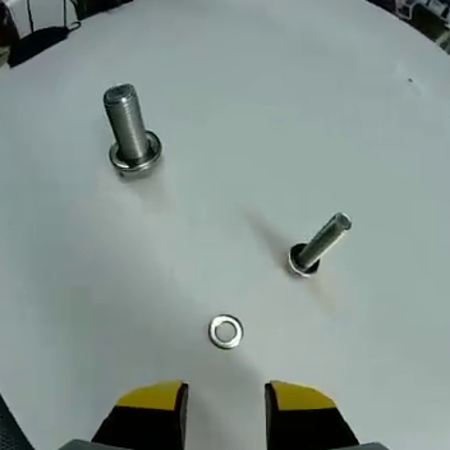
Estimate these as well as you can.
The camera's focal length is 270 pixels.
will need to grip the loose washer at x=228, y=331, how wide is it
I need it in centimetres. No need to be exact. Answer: 2 centimetres
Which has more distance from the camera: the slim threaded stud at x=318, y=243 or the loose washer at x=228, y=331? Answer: the loose washer
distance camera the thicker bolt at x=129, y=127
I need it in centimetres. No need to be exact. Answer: 14 centimetres
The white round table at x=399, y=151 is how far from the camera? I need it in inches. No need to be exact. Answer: 8 inches
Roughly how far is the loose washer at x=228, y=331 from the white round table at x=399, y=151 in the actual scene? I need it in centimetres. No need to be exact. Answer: 24 centimetres
